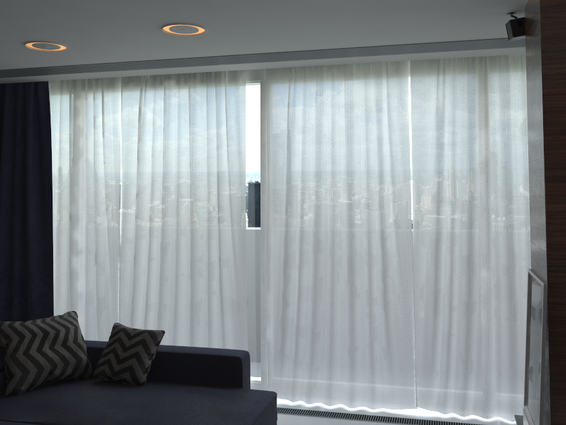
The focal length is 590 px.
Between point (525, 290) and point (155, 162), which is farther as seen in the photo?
point (155, 162)

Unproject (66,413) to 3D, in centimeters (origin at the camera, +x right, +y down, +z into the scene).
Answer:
(-126, 116, 361)

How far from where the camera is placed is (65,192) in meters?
5.19

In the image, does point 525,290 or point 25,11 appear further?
point 525,290

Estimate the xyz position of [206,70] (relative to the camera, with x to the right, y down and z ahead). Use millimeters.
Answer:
(-596, -1111, 4596)

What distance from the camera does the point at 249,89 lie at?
480cm

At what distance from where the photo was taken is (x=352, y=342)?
14.6 feet

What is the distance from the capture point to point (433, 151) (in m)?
4.31

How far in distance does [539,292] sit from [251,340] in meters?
2.66

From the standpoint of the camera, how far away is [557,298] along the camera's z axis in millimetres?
2541

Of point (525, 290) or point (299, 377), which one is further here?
point (299, 377)

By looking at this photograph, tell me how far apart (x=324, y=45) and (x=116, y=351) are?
2.49 meters

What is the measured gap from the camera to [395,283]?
442 cm

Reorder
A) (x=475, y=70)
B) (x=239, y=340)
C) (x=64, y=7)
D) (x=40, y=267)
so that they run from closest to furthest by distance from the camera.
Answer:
(x=64, y=7) < (x=475, y=70) < (x=239, y=340) < (x=40, y=267)

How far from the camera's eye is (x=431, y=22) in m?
3.25

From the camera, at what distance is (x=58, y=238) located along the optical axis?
5175 mm

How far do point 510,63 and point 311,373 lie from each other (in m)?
2.69

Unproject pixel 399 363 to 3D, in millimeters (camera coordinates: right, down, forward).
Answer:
(850, 1092, 4417)

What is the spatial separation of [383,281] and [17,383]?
8.31 feet

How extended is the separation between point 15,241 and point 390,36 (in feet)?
11.9

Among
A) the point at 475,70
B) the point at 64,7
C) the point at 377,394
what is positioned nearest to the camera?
the point at 64,7

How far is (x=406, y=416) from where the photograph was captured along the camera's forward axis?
434 cm

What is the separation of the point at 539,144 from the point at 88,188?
3725 millimetres
